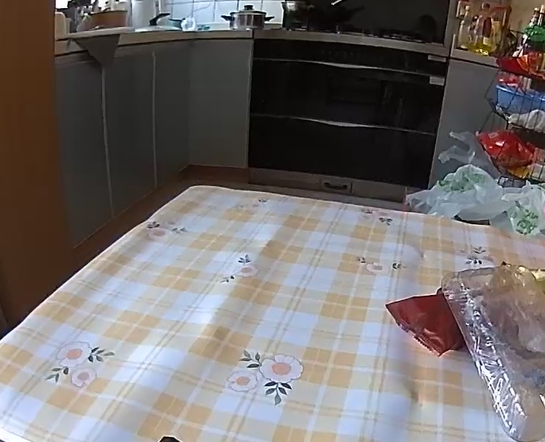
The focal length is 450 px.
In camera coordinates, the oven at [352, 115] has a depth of 80.9 in.
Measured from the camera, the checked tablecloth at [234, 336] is 17.0 in away.
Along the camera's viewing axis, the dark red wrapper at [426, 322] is 15.2 in out.
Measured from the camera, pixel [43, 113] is 44.0 in away.
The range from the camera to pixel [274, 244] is 24.4 in.
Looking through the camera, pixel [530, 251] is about 24.6 in away.
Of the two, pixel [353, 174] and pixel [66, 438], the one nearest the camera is pixel [66, 438].
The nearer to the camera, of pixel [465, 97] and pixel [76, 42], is pixel [76, 42].
